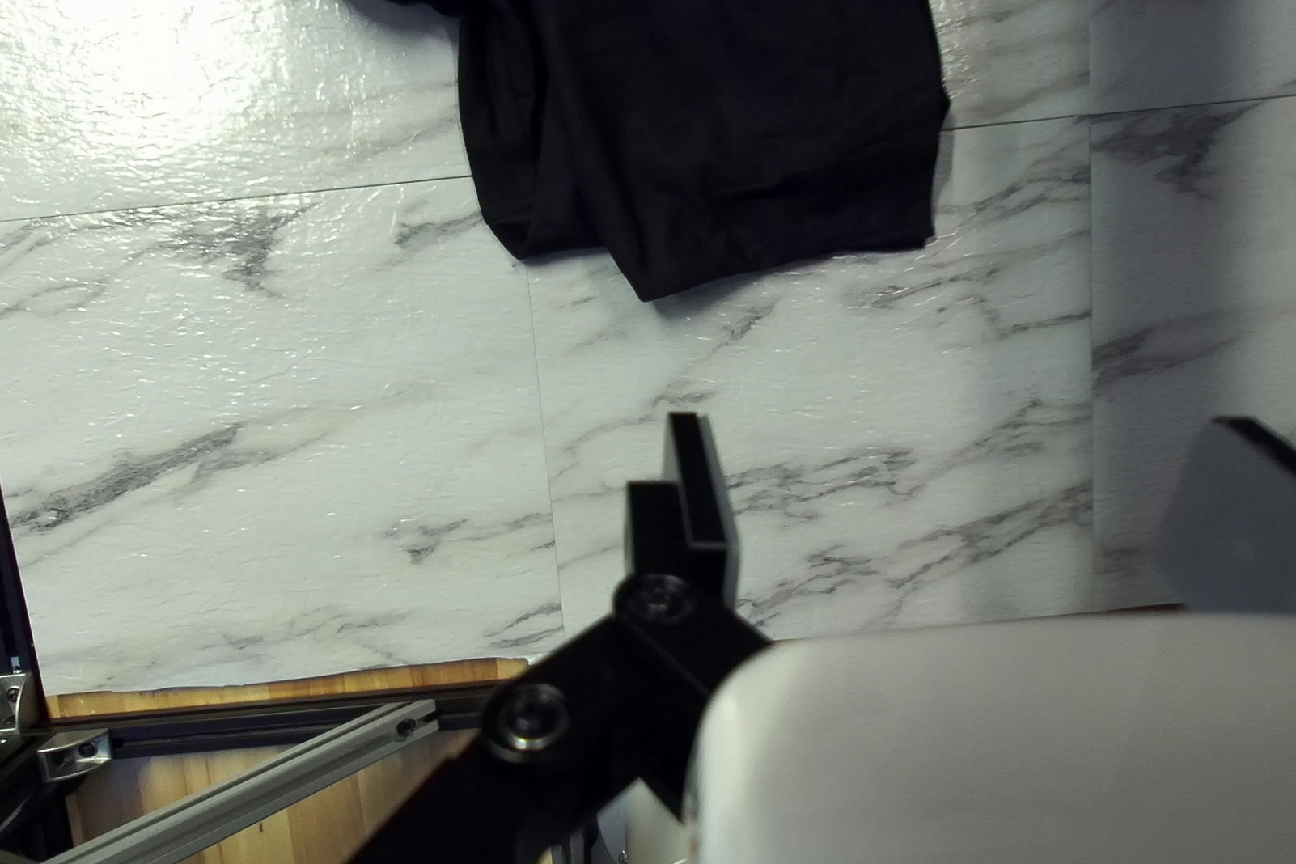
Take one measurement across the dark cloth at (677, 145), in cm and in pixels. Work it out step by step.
Physical size ≈ 24.7 cm
Edges: (466, 145), (937, 145)
Apparent size = 937 − 466 = 471 px
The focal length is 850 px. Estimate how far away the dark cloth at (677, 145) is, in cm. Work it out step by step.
Distance from the camera = focal length × physical size / apparent size = 850 × 24.7 / 471 = 44.6 cm
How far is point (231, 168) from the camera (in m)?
0.453
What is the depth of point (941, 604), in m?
0.493
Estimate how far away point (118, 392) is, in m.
0.471
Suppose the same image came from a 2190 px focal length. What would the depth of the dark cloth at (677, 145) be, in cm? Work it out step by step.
Distance from the camera = focal length × physical size / apparent size = 2190 × 24.7 / 471 = 114.8 cm
